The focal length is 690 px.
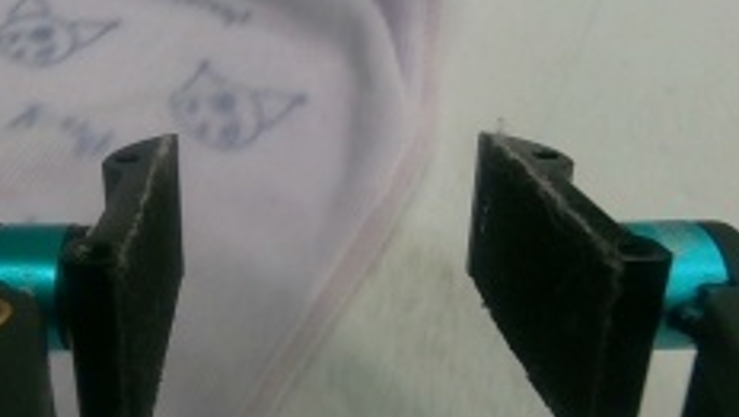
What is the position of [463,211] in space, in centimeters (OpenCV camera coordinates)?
(2.0, 0.0, 15.8)

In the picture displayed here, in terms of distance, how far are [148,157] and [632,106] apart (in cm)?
13.5

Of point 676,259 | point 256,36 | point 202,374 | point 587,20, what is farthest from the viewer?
point 587,20

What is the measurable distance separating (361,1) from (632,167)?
3.18 inches

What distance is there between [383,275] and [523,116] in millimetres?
59

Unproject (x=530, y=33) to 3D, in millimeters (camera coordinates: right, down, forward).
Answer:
(43, -48, 194)

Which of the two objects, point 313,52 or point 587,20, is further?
point 587,20

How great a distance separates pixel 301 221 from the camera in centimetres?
14.9

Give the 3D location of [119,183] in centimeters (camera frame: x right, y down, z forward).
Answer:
(-3.2, -0.3, 8.6)

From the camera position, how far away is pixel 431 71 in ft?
0.59

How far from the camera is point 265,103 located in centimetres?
16.6

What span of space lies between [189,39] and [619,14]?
12.0 centimetres

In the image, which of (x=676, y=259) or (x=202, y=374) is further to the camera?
(x=202, y=374)

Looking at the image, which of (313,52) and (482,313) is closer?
(482,313)

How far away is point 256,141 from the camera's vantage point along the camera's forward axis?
159 mm

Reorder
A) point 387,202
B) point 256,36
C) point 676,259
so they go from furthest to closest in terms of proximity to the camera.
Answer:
point 256,36, point 387,202, point 676,259

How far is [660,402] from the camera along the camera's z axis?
13.0 centimetres

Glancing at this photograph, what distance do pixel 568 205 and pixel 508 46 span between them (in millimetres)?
114

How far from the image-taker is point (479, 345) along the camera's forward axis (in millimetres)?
141

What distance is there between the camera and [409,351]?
0.14 metres

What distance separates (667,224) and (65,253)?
2.73 inches

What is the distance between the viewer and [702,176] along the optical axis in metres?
0.17

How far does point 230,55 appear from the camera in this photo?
17.2 cm
